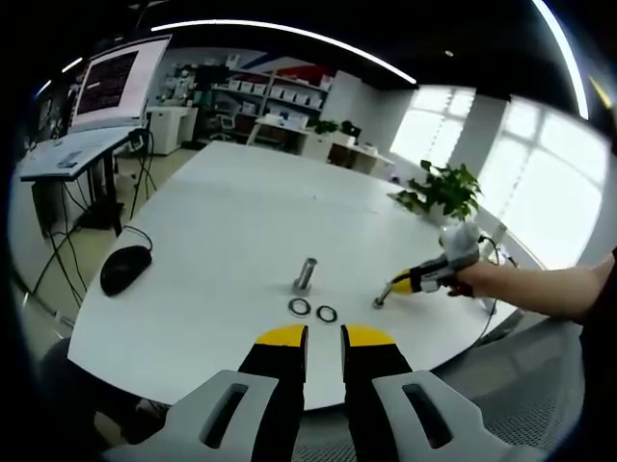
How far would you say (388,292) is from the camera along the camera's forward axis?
36.9 centimetres

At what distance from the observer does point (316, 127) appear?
3.247m

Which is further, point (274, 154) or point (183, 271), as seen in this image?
point (274, 154)

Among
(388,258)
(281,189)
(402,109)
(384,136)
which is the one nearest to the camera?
(388,258)

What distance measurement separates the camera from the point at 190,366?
0.166 m

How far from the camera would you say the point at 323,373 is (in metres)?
0.222

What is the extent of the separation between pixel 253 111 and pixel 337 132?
288.6 centimetres

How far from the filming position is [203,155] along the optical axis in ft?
2.389

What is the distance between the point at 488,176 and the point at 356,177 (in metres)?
2.315

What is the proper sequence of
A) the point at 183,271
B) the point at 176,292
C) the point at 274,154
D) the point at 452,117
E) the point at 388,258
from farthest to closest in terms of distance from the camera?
the point at 452,117
the point at 274,154
the point at 388,258
the point at 183,271
the point at 176,292

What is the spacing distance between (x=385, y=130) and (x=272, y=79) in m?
3.256

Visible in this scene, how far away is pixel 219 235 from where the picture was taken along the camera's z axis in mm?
377

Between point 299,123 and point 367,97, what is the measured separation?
10.827 feet

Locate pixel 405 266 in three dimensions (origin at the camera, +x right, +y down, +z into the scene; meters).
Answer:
(0.226, 0.085, 0.514)

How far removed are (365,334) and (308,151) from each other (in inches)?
125.25

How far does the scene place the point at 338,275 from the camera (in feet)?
1.312

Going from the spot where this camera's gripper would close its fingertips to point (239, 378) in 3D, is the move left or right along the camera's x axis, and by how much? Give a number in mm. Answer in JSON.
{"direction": "left", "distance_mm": 27}

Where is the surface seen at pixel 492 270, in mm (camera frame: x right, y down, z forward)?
(297, 63, 259)

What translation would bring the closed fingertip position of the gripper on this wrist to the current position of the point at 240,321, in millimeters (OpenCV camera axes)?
(-109, 70, 123)

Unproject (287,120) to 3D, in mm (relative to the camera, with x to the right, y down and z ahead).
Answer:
(-550, -1871, 2951)

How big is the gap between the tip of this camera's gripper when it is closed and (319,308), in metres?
0.203

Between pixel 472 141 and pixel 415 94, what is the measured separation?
229.1 centimetres

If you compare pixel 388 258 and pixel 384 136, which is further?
pixel 384 136

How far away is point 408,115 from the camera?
3798mm

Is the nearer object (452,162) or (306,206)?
(306,206)

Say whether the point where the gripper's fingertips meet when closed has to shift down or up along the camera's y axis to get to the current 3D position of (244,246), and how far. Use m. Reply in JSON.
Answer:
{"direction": "up", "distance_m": 0.027}

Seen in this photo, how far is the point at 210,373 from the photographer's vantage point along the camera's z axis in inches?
6.73
